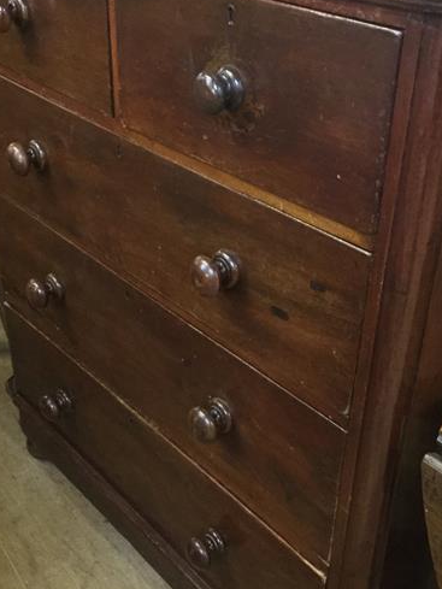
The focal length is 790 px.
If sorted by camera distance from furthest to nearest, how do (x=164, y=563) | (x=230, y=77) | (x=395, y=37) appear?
(x=164, y=563) > (x=230, y=77) > (x=395, y=37)

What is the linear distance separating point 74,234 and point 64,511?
63cm

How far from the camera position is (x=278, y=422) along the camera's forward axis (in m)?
0.89

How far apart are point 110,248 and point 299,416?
1.19 ft

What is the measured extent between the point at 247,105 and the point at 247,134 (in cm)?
3

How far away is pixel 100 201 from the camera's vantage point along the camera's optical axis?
1038 millimetres

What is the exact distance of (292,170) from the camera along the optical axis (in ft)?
2.39

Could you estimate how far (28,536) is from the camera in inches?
57.3

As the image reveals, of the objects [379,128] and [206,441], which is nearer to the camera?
[379,128]

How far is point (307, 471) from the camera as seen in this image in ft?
2.88

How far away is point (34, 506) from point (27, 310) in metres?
0.40

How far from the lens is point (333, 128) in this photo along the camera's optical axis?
2.21 ft

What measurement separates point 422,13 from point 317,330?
1.05ft

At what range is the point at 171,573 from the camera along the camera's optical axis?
127cm

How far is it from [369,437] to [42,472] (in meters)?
0.97

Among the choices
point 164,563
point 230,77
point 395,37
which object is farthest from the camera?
point 164,563

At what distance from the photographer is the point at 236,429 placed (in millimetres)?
962

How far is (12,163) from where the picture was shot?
3.73ft

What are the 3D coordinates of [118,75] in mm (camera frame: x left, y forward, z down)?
(116, 904, -248)

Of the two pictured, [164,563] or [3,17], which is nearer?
[3,17]

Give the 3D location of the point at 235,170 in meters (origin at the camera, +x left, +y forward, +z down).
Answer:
(-0.01, 0.80, -0.12)

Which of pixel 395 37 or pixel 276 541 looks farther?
pixel 276 541

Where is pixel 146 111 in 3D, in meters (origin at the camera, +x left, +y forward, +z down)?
(0.08, 0.89, -0.20)
